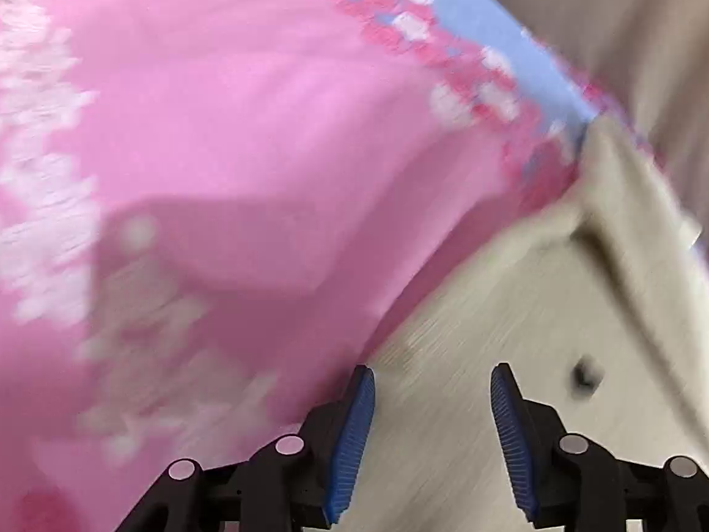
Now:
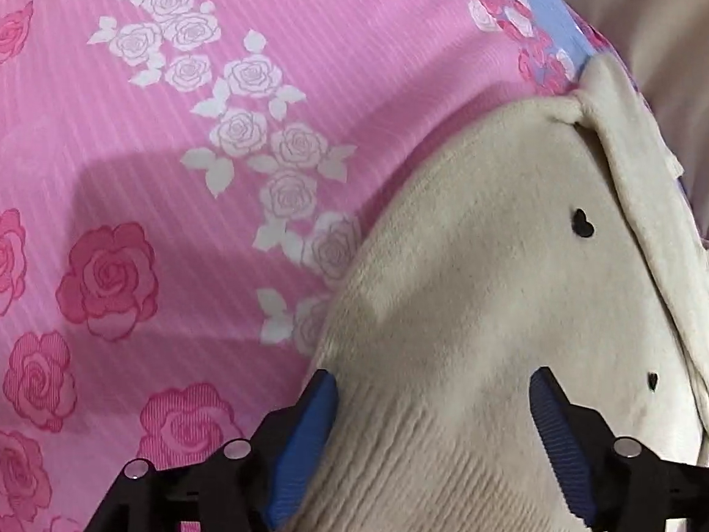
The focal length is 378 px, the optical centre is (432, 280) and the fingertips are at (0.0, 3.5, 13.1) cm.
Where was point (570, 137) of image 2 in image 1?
[567, 259]
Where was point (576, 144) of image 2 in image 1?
[574, 265]
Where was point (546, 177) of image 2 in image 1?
[539, 331]
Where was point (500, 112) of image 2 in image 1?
[473, 262]
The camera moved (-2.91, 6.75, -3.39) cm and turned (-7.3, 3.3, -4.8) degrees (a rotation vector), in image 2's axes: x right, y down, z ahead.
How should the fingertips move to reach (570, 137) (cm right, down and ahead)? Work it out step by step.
Match in image 1: (567, 259)
Lens distortion: too large to triangulate
Depth by eye ≈ 23.7 cm
Right of the camera ≈ 9.6 cm
Down from the camera ≈ -9.9 cm
From the fingertips = (right, down, depth) - fingertips = (9.6, -9.9, 23.7) - (0.0, 3.5, 13.1) = (9.6, -13.4, 10.6) cm
Between the fingers? no
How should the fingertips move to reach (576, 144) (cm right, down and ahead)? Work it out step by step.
Match in image 1: (574, 265)
Lens distortion: too large to triangulate
Depth by eye ≈ 23.9 cm
Right of the camera ≈ 10.0 cm
Down from the camera ≈ -9.5 cm
From the fingertips = (right, down, depth) - fingertips = (10.0, -9.5, 23.9) - (0.0, 3.5, 13.1) = (10.0, -13.0, 10.8) cm
Between the fingers? no
